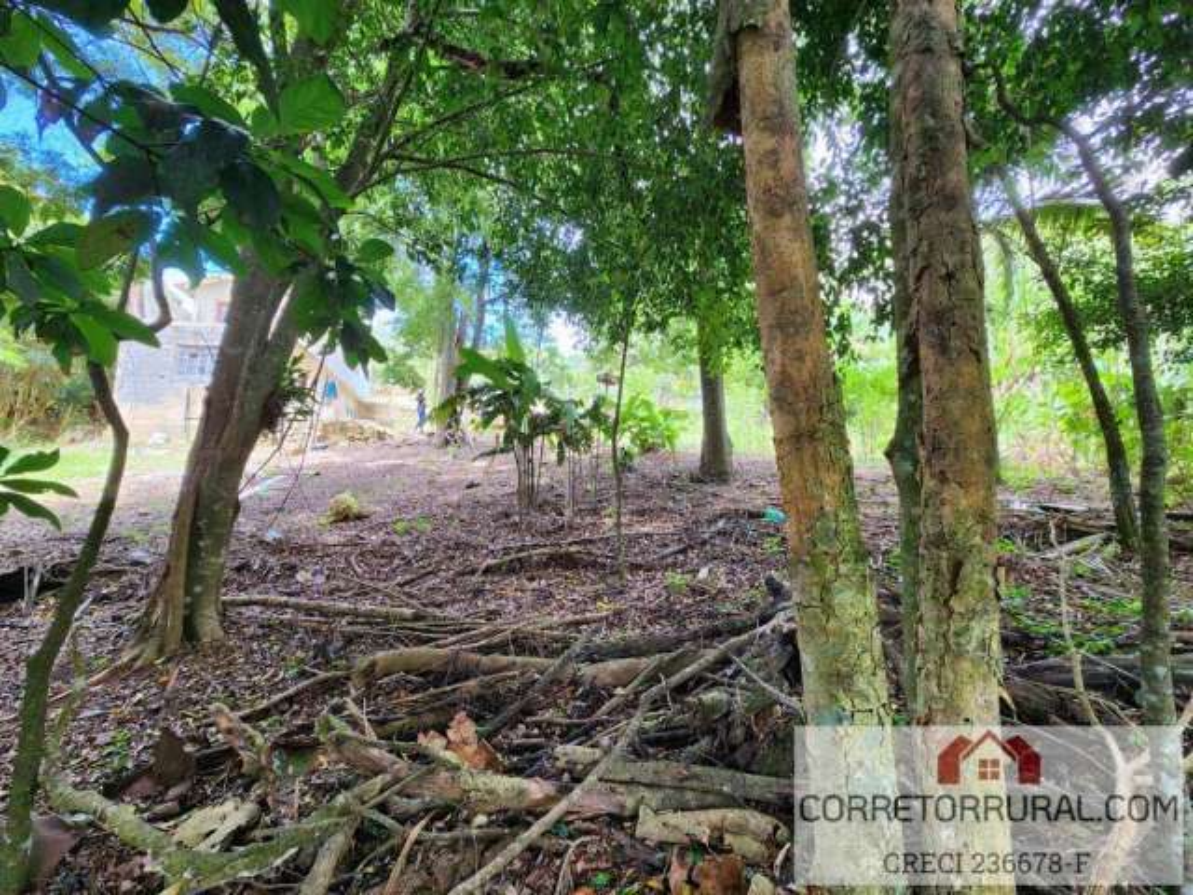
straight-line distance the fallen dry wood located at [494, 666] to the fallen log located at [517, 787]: 0.88 m.
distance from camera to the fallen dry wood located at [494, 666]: 2.76 m.
